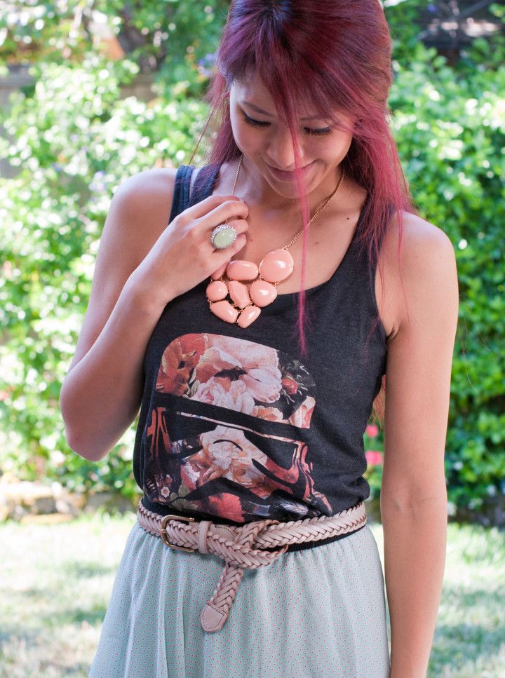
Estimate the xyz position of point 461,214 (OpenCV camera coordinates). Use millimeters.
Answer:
(1182, -705, 4133)

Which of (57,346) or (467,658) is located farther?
(57,346)

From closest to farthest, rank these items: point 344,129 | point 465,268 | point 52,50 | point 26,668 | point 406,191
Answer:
point 344,129 → point 406,191 → point 26,668 → point 465,268 → point 52,50

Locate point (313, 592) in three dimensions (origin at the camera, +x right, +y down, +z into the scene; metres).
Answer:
(0.09, 0.39, 1.11)

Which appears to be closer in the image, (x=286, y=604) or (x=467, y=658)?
(x=286, y=604)

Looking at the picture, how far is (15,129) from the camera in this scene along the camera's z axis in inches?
183

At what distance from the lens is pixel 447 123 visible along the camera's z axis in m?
4.09

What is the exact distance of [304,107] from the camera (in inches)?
40.7

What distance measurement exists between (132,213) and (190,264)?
19 cm

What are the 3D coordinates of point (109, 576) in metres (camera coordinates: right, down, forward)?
(-0.72, 1.20, 3.69)

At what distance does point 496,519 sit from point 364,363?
369 cm

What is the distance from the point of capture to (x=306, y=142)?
3.55 ft

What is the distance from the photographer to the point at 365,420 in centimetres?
122

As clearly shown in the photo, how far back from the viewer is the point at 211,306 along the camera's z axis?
3.77ft

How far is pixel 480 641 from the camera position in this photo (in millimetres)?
3047

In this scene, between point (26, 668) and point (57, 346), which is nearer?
point (26, 668)

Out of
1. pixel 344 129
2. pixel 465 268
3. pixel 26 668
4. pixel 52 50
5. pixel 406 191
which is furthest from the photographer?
pixel 52 50

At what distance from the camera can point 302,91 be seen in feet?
3.34

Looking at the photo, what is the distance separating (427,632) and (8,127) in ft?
14.3

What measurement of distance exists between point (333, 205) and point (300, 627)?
688mm

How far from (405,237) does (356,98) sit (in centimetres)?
24

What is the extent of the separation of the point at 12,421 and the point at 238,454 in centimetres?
384

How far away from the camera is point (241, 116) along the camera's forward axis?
1.11 m
